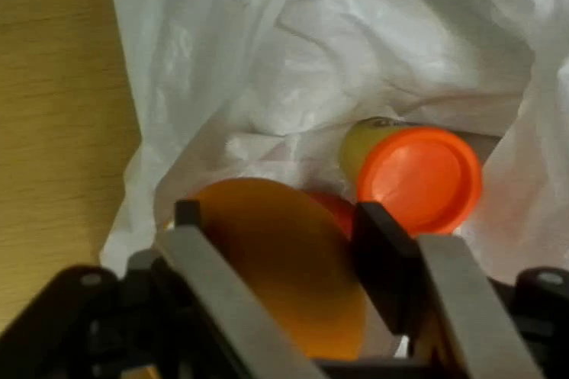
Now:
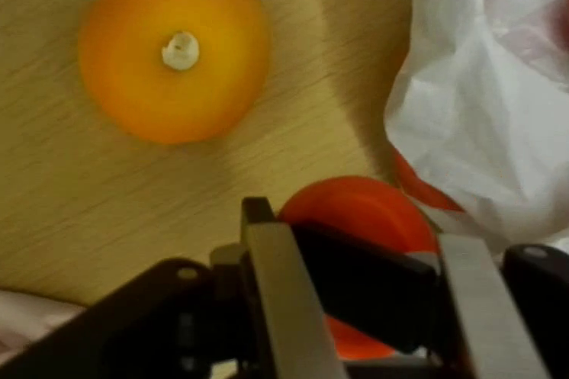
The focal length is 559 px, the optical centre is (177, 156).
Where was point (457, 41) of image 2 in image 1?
[135, 224]
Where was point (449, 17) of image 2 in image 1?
[132, 205]
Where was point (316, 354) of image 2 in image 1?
on the gripper
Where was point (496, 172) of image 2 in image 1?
hidden
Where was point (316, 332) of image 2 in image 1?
on the gripper
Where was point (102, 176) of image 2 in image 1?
out of view
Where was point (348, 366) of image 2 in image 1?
on the gripper
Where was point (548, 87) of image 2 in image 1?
hidden
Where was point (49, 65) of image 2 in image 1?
out of view
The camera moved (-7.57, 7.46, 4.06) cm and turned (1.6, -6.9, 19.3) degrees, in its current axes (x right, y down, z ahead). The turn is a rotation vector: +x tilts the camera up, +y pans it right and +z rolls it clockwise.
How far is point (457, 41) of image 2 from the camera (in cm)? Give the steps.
In image 1: (135, 224)
Lens distortion: small
With the camera's turn undone = (135, 224) rotated by (-1.6, 6.9, -19.3) degrees = (229, 239)
Parallax in x = 229 - 457 = -228 px
Pixels from centre = 229 - 177 = 52 px
Depth = (focal length * move right - pixels from centre * move ahead) / parallax = (559 * (-7.57) - 52 * 4.06) / (-228) = (-4231.63 - 211.12) / (-228) = -4442.75 / (-228) = 19.5 cm
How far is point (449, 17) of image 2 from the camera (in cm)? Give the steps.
In image 1: (132, 205)
Lens distortion: small
With the camera's turn undone = (132, 205) rotated by (-1.6, 6.9, -19.3) degrees = (220, 221)
Parallax in x = 220 - 449 = -229 px
Pixels from centre = 220 - 177 = 43 px
Depth = (focal length * move right - pixels from centre * move ahead) / parallax = (559 * (-7.57) - 43 * 4.06) / (-229) = (-4231.63 - 174.58) / (-229) = -4406.21 / (-229) = 19.2 cm
